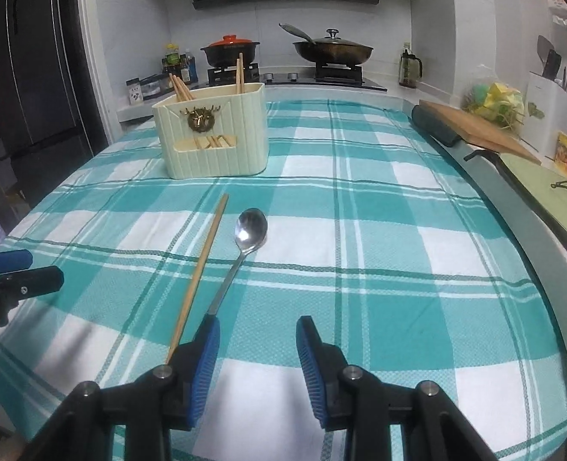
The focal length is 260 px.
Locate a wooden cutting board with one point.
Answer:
(479, 129)

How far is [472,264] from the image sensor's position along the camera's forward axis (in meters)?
0.230

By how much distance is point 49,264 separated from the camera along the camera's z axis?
240mm

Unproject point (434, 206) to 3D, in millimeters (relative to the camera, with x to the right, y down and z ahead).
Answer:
(206, -36, 316)

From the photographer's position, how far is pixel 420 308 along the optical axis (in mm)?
195

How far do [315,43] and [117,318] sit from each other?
975 millimetres

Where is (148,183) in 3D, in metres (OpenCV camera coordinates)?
(-0.218, -0.081, 0.385)

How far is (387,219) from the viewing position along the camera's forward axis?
0.293 metres

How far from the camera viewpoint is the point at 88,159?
2.834ft

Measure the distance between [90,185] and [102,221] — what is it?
0.571ft

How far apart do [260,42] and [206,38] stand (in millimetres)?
289

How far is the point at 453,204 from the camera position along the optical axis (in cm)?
32.0

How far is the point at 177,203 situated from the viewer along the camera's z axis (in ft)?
1.074

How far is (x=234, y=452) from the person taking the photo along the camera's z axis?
11.2 cm

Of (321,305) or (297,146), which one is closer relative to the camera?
(321,305)

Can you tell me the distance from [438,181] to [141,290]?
0.441 metres

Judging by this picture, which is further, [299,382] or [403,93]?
[403,93]

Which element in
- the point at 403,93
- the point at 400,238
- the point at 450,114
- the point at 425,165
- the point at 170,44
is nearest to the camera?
the point at 400,238
